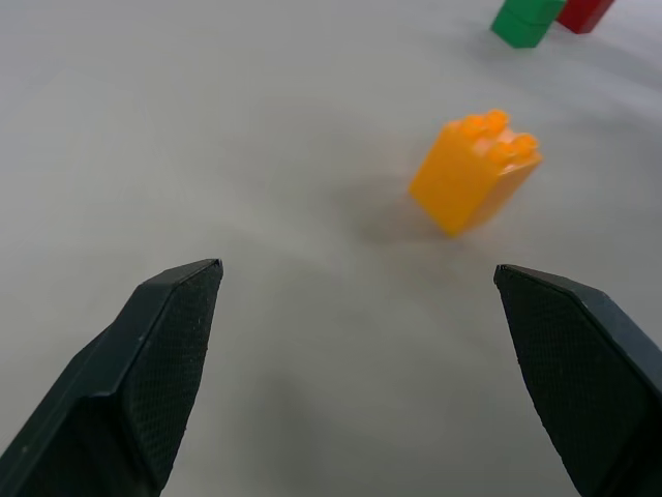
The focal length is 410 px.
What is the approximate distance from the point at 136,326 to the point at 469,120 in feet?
0.452

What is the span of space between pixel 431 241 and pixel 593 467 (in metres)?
0.104

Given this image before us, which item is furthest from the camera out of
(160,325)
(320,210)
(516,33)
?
(516,33)

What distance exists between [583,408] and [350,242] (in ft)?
0.314

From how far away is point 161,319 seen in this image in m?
0.066

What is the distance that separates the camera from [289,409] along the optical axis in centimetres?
10.3

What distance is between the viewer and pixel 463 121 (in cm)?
15.5

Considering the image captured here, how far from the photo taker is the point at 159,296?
0.071 metres

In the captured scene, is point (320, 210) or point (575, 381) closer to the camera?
point (575, 381)

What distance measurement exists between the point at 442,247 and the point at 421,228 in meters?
0.012

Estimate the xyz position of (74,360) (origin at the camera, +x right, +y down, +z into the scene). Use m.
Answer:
(-0.038, 0.017, 0.060)

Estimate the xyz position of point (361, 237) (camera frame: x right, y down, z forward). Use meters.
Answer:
(0.011, -0.005, 0.154)

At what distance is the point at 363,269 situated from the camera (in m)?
0.144

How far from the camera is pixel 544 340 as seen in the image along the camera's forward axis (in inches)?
3.12

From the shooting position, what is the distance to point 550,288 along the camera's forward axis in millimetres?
80

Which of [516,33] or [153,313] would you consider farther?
[516,33]

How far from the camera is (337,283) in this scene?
0.138 m

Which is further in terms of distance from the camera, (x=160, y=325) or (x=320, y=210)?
(x=320, y=210)

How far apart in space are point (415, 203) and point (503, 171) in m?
0.039

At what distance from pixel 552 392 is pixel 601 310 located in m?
0.018

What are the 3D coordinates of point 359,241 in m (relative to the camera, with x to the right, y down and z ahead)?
(0.010, -0.003, 0.152)

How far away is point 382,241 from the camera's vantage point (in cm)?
15.5

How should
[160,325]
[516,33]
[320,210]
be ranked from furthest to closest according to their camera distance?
[516,33] > [320,210] > [160,325]
